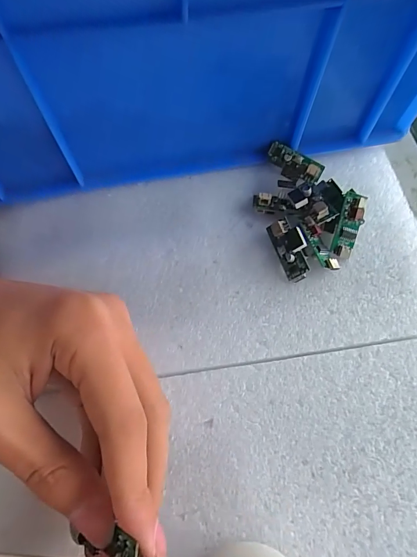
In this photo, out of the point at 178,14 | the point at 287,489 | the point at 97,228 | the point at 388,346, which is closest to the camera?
the point at 178,14

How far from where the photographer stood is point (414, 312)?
0.200 m

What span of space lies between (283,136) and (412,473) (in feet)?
0.668

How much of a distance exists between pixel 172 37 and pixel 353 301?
0.163m

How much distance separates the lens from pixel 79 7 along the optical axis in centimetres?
13.4

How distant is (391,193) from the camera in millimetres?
235

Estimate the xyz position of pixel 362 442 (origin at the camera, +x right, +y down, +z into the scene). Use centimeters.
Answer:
(7.7, 8.2, 17.4)

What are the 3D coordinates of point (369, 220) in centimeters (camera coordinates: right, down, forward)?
(10.3, -3.7, 22.2)

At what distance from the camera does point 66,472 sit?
12.6 centimetres

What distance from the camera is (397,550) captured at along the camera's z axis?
0.157m

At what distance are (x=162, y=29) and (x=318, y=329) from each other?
165 mm

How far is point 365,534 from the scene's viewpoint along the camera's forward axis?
0.160 metres

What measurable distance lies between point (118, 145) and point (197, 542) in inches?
8.41

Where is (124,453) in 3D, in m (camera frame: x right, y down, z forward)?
(-0.029, 0.060, 0.119)

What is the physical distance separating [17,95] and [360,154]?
214mm

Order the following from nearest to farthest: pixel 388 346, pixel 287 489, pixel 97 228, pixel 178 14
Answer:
1. pixel 178 14
2. pixel 287 489
3. pixel 388 346
4. pixel 97 228

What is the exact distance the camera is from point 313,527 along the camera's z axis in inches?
6.32

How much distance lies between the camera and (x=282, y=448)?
17.2 cm

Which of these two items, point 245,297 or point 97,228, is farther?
point 97,228

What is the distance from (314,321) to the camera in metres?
0.199

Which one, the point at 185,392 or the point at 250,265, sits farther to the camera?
the point at 250,265

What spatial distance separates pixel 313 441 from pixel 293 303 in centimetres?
7.3

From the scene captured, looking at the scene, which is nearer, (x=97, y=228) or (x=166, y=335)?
(x=166, y=335)
